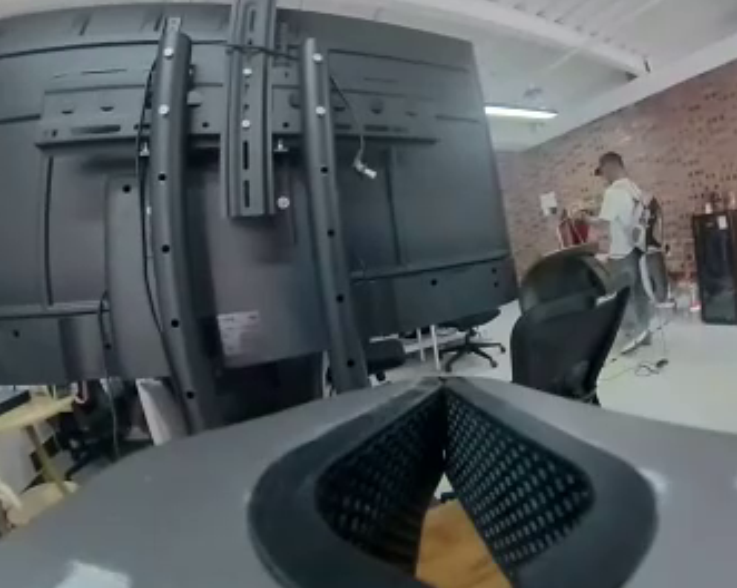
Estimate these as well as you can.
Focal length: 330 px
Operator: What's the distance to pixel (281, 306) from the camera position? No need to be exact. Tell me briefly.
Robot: The distance from the camera to pixel (281, 306) is 0.52 metres.
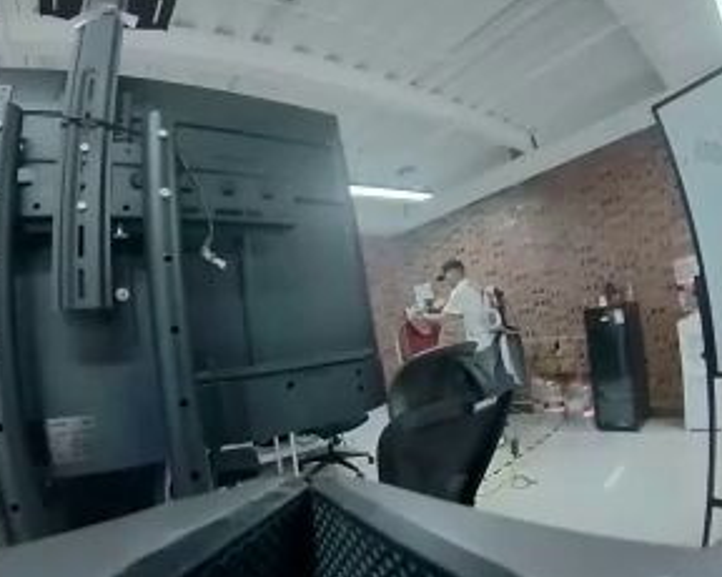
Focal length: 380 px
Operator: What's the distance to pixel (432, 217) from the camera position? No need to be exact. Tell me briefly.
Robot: The distance from the camera to pixel (432, 217) is 4.19 metres.
